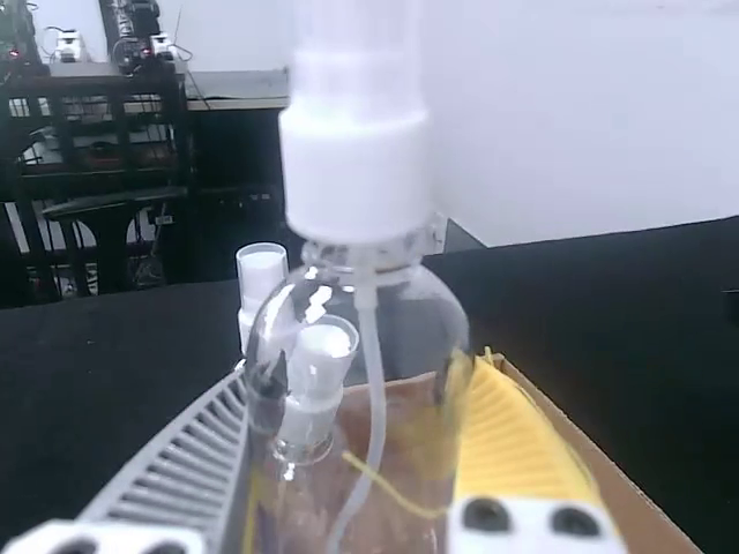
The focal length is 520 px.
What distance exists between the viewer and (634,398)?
0.371 m

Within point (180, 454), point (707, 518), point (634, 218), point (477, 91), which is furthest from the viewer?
point (477, 91)

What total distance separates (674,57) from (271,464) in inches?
37.82

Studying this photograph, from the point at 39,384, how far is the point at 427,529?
0.355m

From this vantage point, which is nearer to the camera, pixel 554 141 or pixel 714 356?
pixel 714 356

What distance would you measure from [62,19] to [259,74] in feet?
2.230

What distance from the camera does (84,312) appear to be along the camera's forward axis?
0.453m

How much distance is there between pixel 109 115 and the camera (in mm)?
1293

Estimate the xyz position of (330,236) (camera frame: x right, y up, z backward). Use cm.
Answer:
(-0.4, 0.6, -8.3)

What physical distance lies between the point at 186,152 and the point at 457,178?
2.437 ft

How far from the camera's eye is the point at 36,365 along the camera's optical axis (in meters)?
0.384

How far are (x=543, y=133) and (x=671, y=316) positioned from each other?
746 millimetres

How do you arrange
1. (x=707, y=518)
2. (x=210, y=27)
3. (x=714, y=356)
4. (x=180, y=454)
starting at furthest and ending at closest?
(x=210, y=27)
(x=714, y=356)
(x=707, y=518)
(x=180, y=454)

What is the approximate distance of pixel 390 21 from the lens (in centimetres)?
7.3

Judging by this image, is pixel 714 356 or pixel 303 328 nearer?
pixel 303 328

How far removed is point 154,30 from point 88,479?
1.222m

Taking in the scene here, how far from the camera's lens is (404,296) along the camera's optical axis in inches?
3.58

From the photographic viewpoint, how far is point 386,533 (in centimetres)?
9.8

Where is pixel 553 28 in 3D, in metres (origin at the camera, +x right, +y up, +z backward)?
(0.396, 0.492, -1.060)

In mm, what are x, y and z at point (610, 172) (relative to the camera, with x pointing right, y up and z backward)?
(467, 185, -970)

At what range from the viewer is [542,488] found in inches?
3.33

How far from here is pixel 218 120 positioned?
1.782 metres

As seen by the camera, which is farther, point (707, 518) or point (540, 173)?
point (540, 173)
